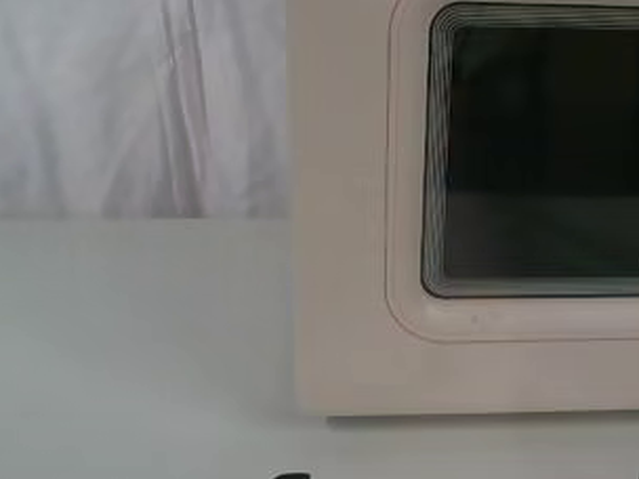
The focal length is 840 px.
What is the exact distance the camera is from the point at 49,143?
0.693 meters

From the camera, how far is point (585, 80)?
31.6cm

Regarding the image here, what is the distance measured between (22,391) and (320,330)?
17.9 centimetres

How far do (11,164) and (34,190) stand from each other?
1.03 inches

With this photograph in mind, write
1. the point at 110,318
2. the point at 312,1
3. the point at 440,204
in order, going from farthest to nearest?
the point at 110,318 → the point at 440,204 → the point at 312,1

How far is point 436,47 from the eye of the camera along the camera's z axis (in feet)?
1.017

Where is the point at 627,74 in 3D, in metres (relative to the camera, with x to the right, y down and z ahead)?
(0.121, -0.065, 0.315)

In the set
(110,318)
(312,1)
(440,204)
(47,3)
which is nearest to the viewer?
(312,1)

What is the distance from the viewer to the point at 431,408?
37.9 cm

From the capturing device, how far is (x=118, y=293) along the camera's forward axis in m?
0.545

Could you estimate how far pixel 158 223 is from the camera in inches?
25.38

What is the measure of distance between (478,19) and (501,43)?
13 mm

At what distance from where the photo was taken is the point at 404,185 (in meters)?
0.334

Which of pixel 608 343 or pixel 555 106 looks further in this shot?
pixel 608 343

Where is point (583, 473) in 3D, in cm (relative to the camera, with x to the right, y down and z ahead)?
(11.6, 10.3, 35.7)

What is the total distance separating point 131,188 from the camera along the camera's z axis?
70.6cm

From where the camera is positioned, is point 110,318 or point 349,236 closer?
point 349,236

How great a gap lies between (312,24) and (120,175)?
1.404 ft

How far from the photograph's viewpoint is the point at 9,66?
0.669 m

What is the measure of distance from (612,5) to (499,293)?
12.9cm

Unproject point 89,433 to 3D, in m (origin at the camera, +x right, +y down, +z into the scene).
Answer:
(-0.108, 0.092, 0.414)

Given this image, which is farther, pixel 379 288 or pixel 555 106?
pixel 379 288
